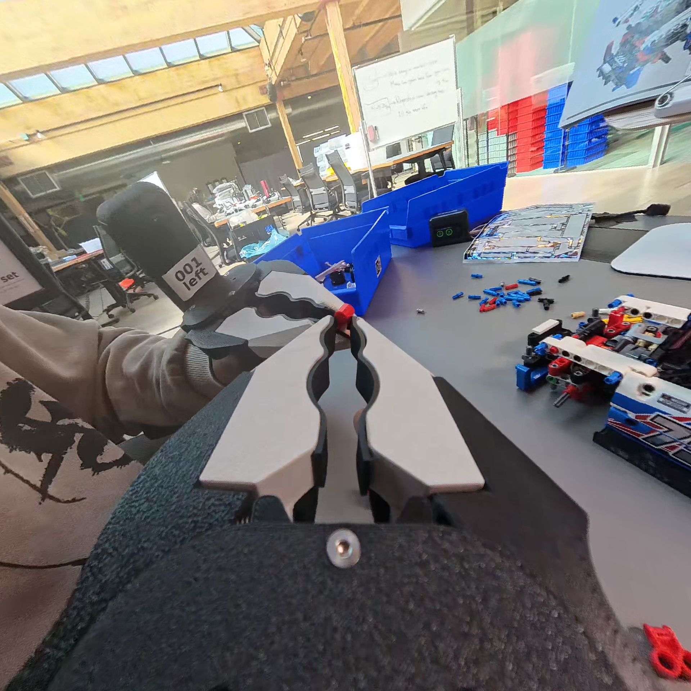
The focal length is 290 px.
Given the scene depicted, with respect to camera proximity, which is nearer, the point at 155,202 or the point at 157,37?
the point at 155,202

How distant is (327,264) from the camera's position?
2.257 ft

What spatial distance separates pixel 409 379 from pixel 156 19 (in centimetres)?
580.8

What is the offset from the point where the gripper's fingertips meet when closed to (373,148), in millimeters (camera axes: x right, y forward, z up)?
(262, 2575, 1839)

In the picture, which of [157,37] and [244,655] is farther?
[157,37]

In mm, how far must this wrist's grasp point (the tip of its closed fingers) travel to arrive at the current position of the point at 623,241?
496

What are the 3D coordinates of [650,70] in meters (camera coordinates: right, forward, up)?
(0.312, 0.297, 0.282)

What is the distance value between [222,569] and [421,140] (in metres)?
6.076

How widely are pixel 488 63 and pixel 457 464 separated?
5.978 metres

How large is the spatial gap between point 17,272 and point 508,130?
5.804 m

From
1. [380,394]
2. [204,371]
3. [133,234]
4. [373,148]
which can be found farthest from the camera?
[373,148]

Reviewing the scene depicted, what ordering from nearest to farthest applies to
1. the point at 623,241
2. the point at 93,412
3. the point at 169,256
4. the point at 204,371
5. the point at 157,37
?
the point at 169,256
the point at 204,371
the point at 93,412
the point at 623,241
the point at 157,37

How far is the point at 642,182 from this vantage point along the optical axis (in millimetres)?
2645

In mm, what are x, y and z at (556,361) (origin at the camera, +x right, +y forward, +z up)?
(168, 231, -12)

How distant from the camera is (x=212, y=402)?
0.083m

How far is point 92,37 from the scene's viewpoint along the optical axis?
3460 millimetres

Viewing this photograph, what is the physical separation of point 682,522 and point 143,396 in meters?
0.431

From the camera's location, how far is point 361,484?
0.696 feet

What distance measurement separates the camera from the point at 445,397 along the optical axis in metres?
0.086

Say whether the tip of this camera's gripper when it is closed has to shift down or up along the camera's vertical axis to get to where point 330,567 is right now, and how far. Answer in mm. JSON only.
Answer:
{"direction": "down", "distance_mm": 51}

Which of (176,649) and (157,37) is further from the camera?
(157,37)

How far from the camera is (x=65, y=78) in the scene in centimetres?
455.0

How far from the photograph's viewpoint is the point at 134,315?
12.368ft

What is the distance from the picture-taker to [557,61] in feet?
11.131

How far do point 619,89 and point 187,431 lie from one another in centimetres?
52.1

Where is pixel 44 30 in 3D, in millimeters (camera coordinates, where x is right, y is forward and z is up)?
(-3444, 3316, 3604)

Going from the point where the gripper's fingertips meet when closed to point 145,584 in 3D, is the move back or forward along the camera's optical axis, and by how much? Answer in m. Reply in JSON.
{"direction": "back", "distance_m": 0.107}
